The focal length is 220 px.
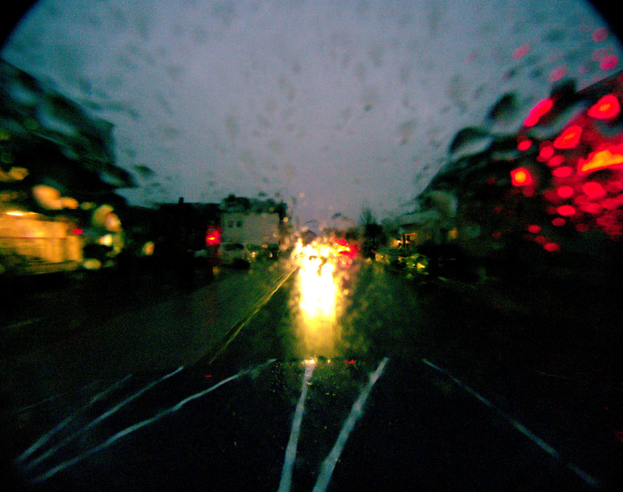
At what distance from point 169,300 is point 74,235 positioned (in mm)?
9441

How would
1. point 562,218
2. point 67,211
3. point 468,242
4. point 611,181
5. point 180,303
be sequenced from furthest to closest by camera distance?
1. point 468,242
2. point 67,211
3. point 562,218
4. point 611,181
5. point 180,303

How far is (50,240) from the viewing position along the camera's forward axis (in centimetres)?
1227

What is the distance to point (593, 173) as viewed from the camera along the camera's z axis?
7.48m

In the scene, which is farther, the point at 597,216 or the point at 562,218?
the point at 562,218

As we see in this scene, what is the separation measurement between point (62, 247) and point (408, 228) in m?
27.5

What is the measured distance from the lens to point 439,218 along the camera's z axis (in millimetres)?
20271

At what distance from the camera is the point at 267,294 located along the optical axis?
25.3 feet

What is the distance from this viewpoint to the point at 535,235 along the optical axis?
9.71 metres

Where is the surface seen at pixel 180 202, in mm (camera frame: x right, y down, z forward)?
(-18844, -6618, 31279)

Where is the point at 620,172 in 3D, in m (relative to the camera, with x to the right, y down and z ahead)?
(9.70, -2.38, 6.90)

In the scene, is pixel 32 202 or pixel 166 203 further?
pixel 166 203

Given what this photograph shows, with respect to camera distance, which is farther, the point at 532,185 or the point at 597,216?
the point at 532,185

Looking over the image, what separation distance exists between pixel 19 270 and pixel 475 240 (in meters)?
23.8

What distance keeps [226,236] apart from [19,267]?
77.8ft

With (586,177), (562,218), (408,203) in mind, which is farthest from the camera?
(408,203)

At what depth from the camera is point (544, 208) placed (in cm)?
933

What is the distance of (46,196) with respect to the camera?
990 cm

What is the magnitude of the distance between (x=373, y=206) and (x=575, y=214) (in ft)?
64.3

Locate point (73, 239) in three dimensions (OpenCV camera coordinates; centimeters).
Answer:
(-1306, -51, 1195)

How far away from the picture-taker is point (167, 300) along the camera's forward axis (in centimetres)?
647

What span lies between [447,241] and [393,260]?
5.61 metres

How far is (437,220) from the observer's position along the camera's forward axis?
66.6 feet
